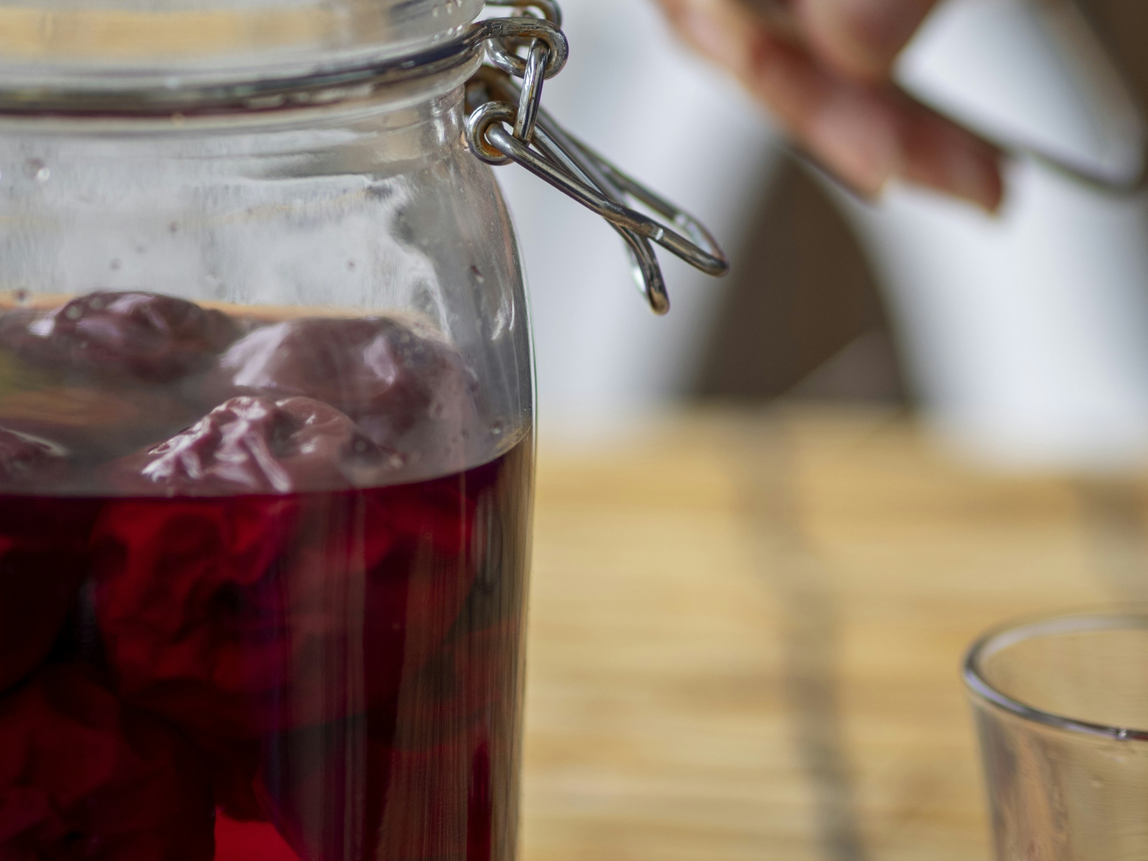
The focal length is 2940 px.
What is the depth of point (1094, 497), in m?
0.678
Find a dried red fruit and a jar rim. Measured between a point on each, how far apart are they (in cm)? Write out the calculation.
Dried red fruit: pixel (275, 601), depth ≈ 34.6 cm
Jar rim: pixel (48, 30), depth ≈ 34.0 cm
Offset in the image plane ≈ 7.2 cm
Depth offset = 34.6 - 34.0 = 0.6 cm
Straight-line distance = √(offset in the image plane² + depth offset²) = √(7.2² + 0.6²) = 7.2 cm
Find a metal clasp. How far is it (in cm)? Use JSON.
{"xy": [565, 156], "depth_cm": 38.6}
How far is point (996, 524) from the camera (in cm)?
66.3
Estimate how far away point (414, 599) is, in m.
0.357
